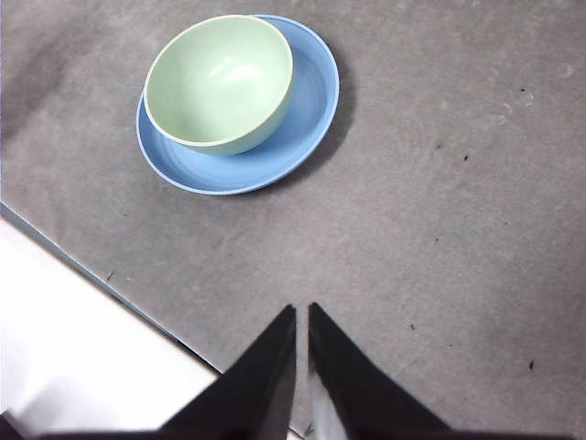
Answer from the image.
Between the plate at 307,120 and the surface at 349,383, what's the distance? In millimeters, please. About 333 millimeters apart.
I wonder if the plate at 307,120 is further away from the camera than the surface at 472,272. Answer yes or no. yes
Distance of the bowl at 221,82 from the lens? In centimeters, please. It's roughly 42 centimeters from the lens.
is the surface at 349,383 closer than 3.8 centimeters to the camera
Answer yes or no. no
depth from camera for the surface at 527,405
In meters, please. Its depth is about 0.28 meters.
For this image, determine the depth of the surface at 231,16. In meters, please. The surface at 231,16 sits about 0.38 meters away.
